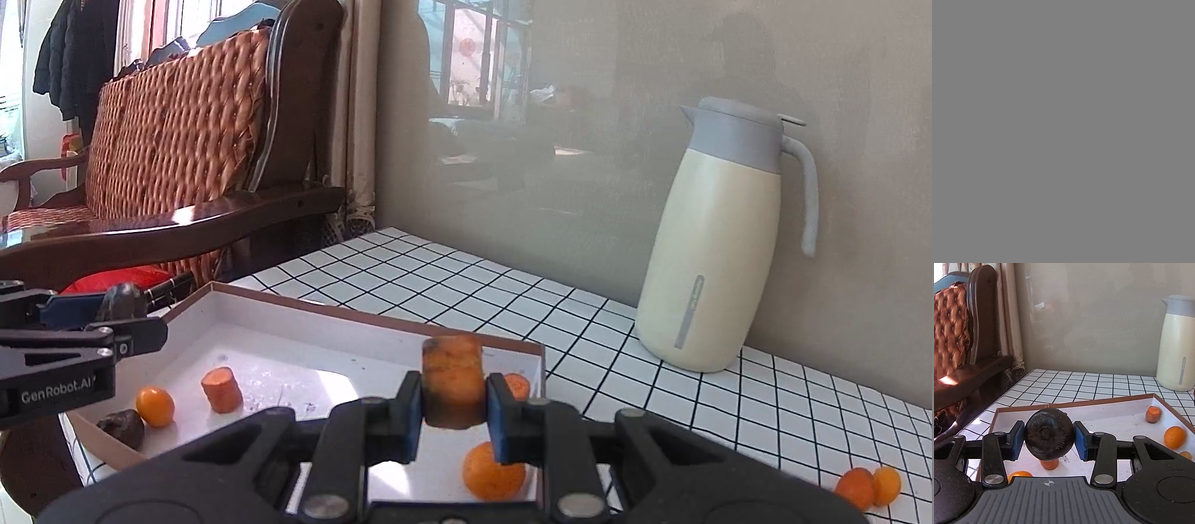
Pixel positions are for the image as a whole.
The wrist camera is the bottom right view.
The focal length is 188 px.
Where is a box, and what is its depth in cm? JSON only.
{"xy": [1184, 420], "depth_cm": 26.2}
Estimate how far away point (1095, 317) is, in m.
0.59
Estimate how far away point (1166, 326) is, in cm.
43.7
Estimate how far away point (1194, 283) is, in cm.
42.2
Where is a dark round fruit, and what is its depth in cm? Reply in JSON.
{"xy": [1049, 437], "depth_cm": 13.1}
